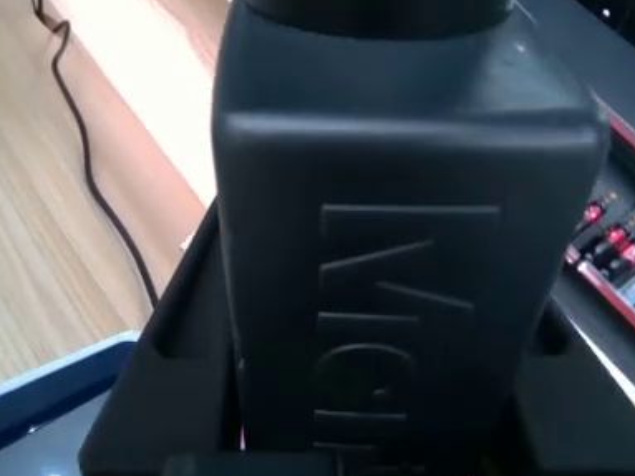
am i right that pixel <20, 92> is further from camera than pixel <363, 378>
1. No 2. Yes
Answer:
2. Yes
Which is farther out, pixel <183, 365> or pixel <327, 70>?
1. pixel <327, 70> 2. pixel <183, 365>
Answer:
2. pixel <183, 365>
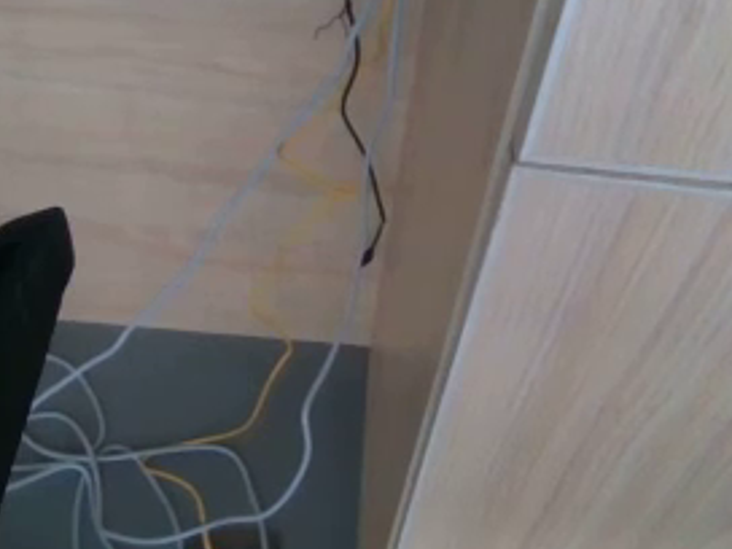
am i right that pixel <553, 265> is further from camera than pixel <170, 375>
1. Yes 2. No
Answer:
2. No
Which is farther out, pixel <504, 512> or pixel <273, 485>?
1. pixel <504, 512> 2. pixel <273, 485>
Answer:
2. pixel <273, 485>
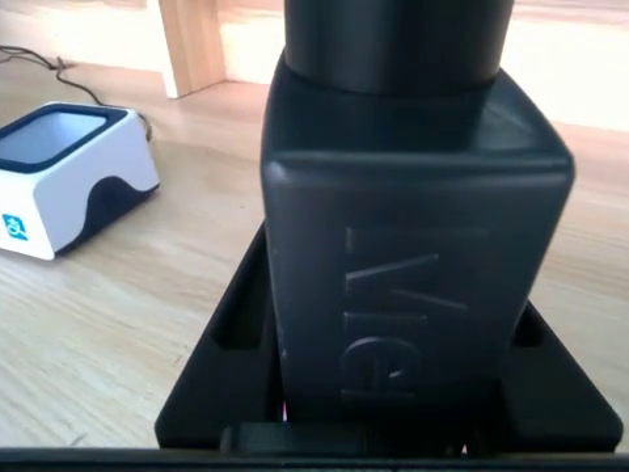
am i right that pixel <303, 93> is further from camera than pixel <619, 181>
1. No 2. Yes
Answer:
1. No
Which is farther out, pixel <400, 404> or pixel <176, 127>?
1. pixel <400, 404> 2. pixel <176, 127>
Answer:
2. pixel <176, 127>
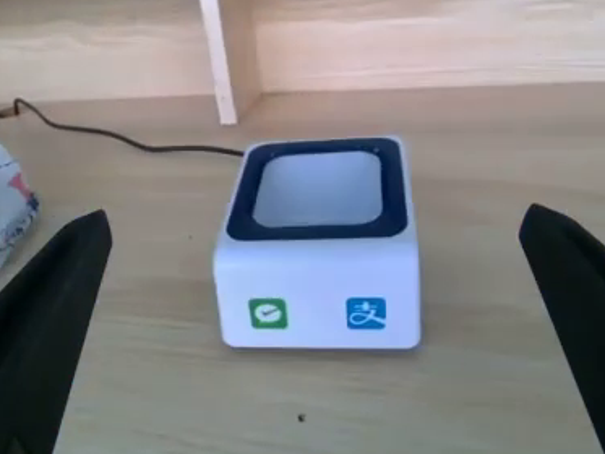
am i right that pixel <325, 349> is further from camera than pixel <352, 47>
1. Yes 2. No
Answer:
2. No
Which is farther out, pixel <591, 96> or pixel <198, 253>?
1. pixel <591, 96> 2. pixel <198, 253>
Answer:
1. pixel <591, 96>
